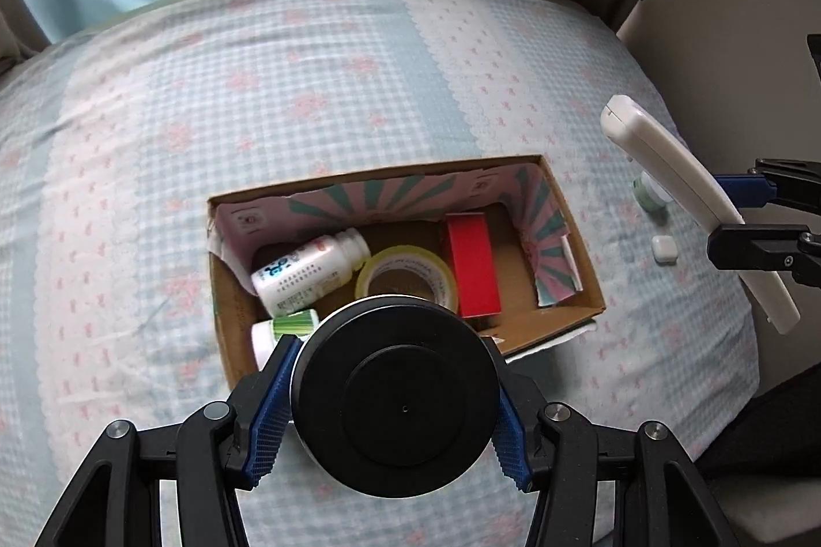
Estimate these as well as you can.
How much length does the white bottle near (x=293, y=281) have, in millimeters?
107mm
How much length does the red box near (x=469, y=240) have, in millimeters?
108mm
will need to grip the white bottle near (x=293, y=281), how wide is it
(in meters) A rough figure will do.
0.05m
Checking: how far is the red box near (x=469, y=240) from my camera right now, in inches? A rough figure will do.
14in
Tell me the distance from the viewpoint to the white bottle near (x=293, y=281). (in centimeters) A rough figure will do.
30cm
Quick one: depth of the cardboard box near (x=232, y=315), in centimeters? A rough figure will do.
25cm
